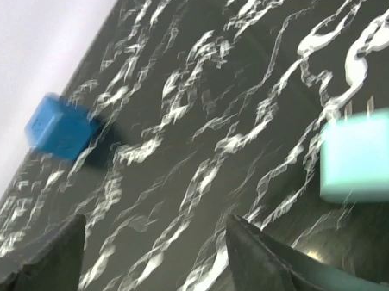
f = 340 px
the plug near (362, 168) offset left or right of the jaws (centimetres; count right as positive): 12.1
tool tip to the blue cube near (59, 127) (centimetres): 31.0
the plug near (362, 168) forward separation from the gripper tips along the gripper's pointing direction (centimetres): 4.9
